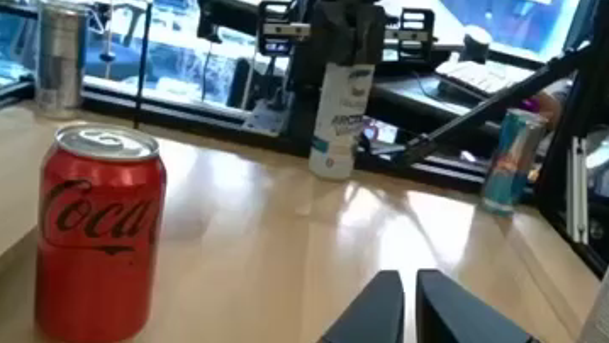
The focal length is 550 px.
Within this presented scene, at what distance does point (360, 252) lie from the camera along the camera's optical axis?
52.4 centimetres

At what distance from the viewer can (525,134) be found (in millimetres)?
657

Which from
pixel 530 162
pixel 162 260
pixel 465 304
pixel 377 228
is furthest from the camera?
pixel 530 162

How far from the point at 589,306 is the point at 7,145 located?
54.8 cm

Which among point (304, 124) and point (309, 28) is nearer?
point (309, 28)

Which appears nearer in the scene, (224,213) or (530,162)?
(224,213)

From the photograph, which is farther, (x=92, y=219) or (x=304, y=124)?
(x=304, y=124)

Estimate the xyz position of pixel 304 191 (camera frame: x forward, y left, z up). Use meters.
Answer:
(0.641, -0.001, -0.023)

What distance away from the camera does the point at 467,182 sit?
2.488 feet

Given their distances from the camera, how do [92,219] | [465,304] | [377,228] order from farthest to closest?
[377,228] > [92,219] > [465,304]

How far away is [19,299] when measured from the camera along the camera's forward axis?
1.190ft

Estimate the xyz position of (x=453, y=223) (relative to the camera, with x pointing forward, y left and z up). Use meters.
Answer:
(0.639, -0.178, -0.062)

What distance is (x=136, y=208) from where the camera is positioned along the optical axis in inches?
11.92

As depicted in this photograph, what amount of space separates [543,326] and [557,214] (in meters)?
0.323

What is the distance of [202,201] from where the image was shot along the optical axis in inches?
22.12

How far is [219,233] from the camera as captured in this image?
0.502m

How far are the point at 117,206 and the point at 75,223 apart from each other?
0.023 meters

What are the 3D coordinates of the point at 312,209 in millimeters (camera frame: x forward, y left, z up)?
(594, -10, -42)

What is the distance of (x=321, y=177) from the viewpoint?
69.2 cm

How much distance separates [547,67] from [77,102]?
615 millimetres

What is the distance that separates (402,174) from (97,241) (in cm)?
52.5

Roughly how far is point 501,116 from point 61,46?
22.15 inches

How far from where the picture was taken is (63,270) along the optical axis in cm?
30.7
